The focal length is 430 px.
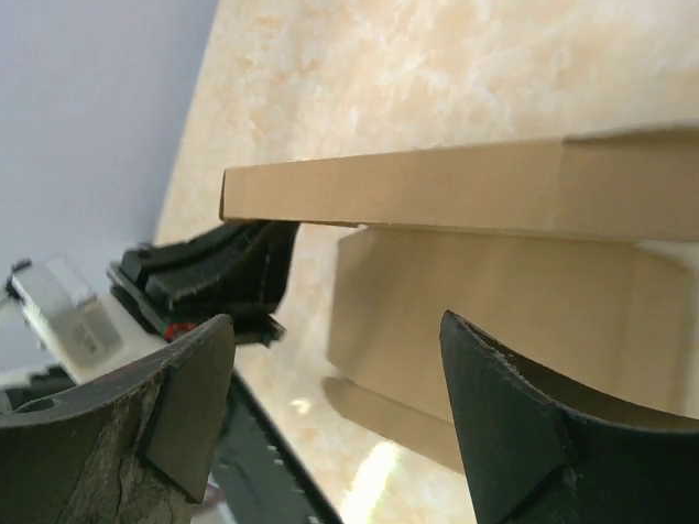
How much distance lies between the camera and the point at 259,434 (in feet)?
1.50

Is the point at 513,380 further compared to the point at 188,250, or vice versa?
the point at 188,250

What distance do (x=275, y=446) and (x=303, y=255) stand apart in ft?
0.65

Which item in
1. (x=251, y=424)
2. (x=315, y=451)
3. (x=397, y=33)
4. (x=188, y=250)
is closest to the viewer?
(x=188, y=250)

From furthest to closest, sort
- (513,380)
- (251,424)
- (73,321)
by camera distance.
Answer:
(251,424)
(73,321)
(513,380)

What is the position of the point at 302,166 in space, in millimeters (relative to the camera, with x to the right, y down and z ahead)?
(-24, -48, 216)

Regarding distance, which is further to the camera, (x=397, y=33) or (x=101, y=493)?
(x=397, y=33)

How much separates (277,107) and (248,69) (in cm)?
9.7

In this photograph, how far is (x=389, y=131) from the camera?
0.36 meters

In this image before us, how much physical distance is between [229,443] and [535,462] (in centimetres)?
48.2

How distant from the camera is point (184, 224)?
2.090 feet

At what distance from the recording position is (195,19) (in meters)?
0.64

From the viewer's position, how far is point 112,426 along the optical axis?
69mm

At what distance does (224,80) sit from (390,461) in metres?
0.51

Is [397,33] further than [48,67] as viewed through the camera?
No

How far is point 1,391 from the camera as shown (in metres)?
0.23

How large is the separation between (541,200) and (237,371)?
1.437 ft

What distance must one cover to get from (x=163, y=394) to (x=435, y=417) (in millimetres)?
257

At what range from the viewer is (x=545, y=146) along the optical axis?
5.46 inches

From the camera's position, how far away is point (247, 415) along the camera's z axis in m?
0.47

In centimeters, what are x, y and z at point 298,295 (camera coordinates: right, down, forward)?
(-5.1, 3.4, 43.2)

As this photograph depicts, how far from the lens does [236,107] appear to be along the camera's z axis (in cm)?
54.9

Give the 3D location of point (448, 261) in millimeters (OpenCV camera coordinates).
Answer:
(71, 0, 311)
